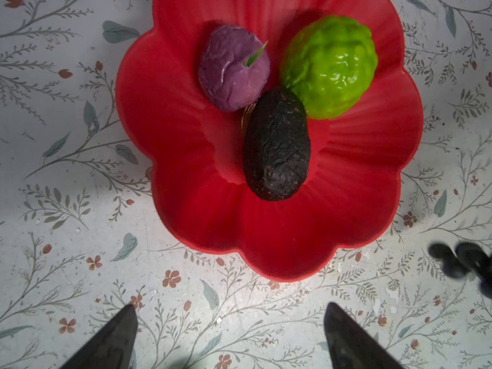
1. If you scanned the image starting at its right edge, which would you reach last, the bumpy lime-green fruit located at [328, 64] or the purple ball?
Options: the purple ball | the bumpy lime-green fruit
the purple ball
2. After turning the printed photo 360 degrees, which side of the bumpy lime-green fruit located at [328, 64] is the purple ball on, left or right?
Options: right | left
left
